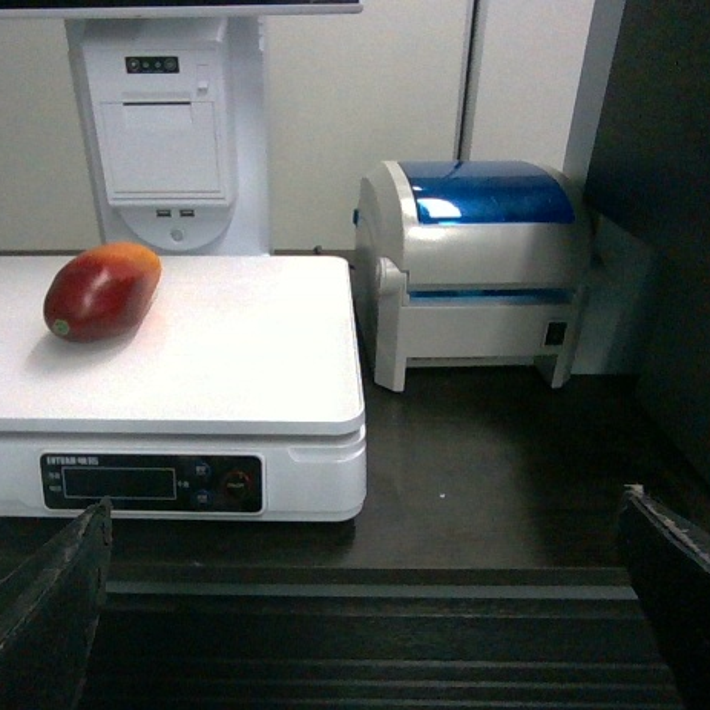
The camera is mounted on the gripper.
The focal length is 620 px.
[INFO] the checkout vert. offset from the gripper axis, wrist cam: 289 millimetres down
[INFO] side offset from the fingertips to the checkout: 62 millimetres to the right
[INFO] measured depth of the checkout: 404 millimetres
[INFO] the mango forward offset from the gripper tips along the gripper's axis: 302 millimetres
